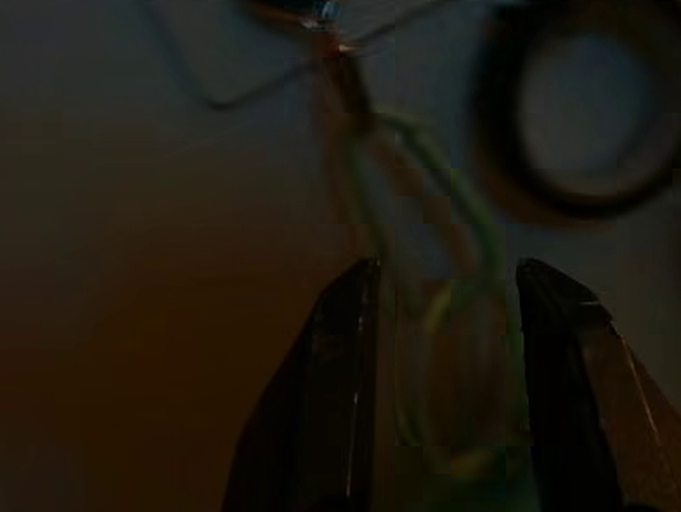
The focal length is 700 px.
[request] Is the point at (170, 44) or is the point at (614, 375) the farther one from the camera?
[reply] the point at (170, 44)
[request] Is the point at (638, 479) or is the point at (505, 200) the farther one from the camera?
[reply] the point at (505, 200)
[request] Is the point at (337, 462) or is the point at (85, 203) the farther one from the camera?
[reply] the point at (85, 203)
[request] Find out if the point at (269, 155) is farther than 55 millimetres from the camera
[reply] yes
